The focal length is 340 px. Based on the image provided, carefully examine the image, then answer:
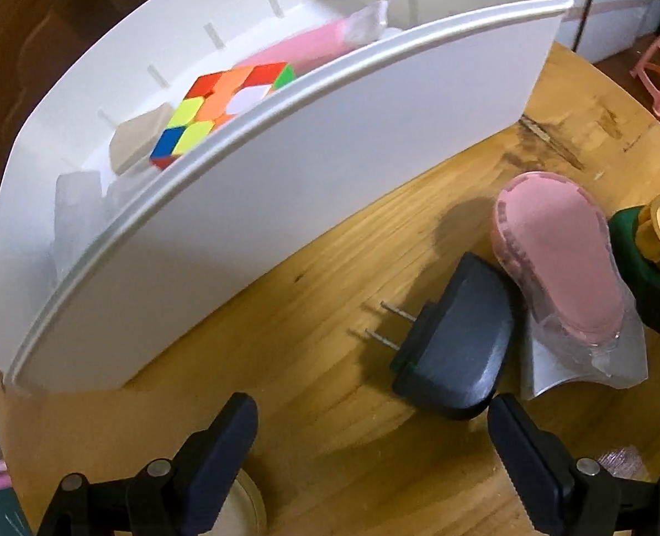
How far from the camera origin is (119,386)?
0.161m

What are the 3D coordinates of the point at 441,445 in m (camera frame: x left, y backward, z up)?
(-0.045, -0.120, -0.072)

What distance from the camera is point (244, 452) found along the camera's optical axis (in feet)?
0.314

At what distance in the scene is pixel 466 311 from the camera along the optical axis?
11.3 centimetres

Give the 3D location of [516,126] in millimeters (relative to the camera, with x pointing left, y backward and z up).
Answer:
(-101, -158, 83)

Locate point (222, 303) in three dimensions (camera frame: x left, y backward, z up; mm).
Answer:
(53, -161, -17)

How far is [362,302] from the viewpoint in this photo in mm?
149

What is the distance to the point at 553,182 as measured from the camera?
0.361ft

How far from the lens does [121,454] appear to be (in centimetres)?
15.9

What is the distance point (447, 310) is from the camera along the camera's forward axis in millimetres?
116

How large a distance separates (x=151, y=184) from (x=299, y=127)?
0.045 meters

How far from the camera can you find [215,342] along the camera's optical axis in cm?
16.3

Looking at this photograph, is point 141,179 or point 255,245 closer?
point 255,245

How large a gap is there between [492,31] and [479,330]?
0.106m

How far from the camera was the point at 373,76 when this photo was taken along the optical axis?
0.087 meters

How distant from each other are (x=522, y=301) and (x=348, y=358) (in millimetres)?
76

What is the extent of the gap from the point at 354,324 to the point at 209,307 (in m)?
0.070

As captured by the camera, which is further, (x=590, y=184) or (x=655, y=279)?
(x=590, y=184)

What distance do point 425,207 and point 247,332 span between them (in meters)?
0.104

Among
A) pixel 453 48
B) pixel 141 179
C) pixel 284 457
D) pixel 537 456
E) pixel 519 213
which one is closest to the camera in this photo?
pixel 537 456

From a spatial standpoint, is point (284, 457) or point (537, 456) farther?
point (284, 457)

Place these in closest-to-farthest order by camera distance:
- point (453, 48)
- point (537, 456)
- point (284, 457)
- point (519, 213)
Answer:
point (537, 456)
point (453, 48)
point (519, 213)
point (284, 457)

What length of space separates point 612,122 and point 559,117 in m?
0.042
